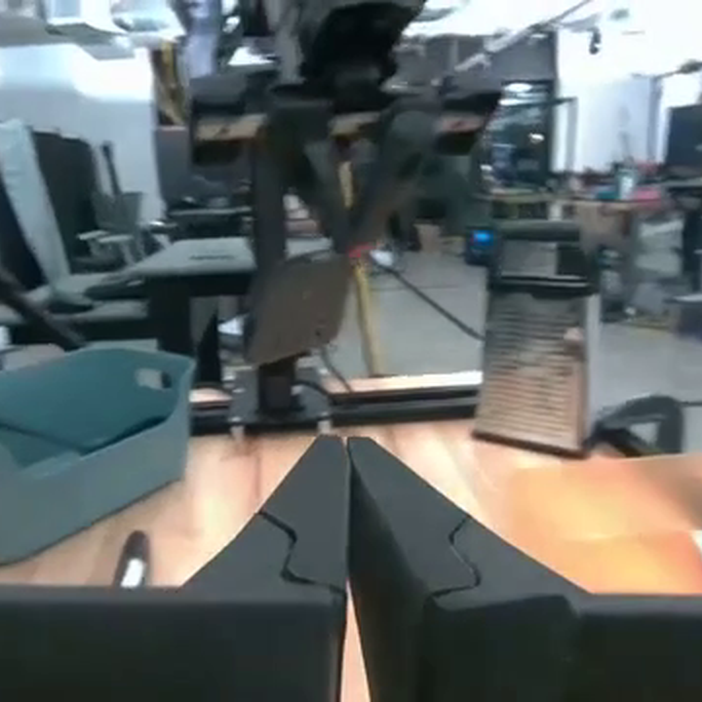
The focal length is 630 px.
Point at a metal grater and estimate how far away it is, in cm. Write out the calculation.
Location: (535, 408)
Endpoints: (531, 448), (552, 229)
Size in pixels = √((552 - 531)² + (448 - 229)²) = 220 px
Physical size ≈ 23.9 cm
Distance from the camera = focal length × physical size / size in pixels = 630 × 23.9 / 220 = 68.4 cm
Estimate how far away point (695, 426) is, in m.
2.861
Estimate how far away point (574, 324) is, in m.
0.651
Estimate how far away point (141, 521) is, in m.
0.589
